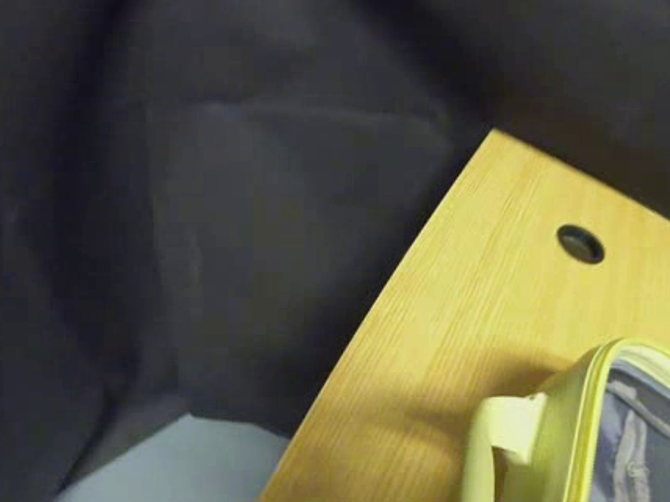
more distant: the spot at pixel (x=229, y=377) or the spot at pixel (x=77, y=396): the spot at pixel (x=229, y=377)
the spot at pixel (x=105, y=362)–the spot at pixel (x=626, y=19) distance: 858 mm
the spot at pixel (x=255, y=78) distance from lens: 544 mm
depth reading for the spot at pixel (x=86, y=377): 714 mm
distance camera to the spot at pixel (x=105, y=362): 740 mm
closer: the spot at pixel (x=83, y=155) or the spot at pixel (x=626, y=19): the spot at pixel (x=626, y=19)
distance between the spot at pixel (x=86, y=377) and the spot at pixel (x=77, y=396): 43 mm
